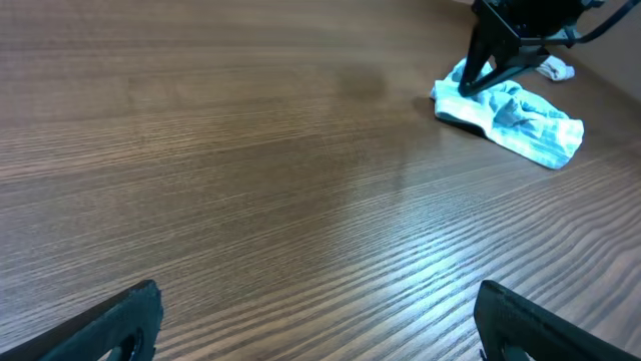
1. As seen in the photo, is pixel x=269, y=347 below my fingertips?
yes
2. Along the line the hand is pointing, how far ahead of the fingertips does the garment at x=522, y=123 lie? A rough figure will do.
roughly 32 cm
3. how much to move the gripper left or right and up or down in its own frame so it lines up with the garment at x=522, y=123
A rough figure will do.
25 cm to the right, then 4 cm down
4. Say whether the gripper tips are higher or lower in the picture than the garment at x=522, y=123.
lower
